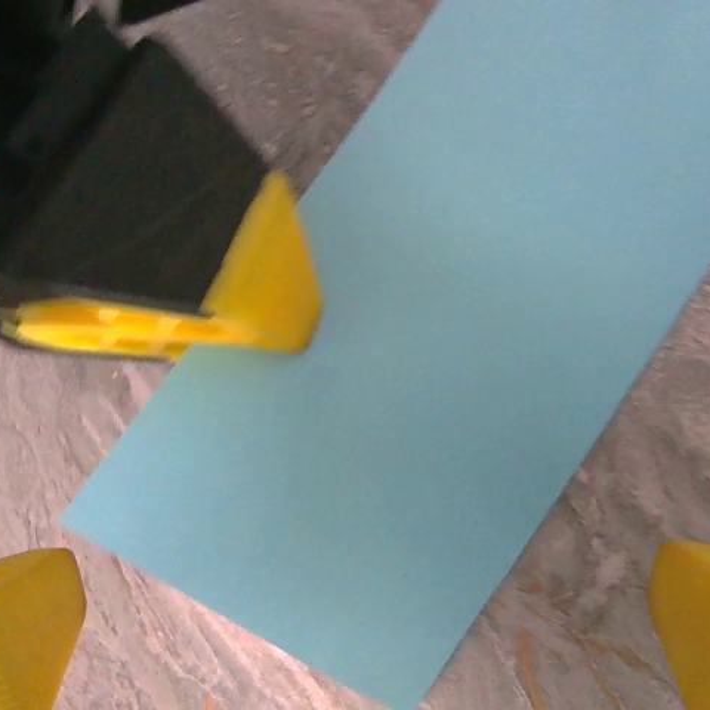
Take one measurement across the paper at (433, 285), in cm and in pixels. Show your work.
True size: about 10.0 cm
Edge pixels: (304, 197), (616, 409)
Size in pixels = sqrt((616 - 304)^2 + (409 - 197)^2) = 377 px
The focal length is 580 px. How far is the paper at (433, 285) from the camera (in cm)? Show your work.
Depth = focal length * true size / size in pixels = 580 * 10.0 / 377 = 15.4 cm
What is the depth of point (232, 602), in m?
0.15
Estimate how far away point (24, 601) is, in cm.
8.0
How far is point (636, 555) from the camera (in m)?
0.14
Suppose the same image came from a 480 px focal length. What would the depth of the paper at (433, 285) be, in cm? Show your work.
Depth = focal length * true size / size in pixels = 480 * 10.0 / 377 = 12.7 cm
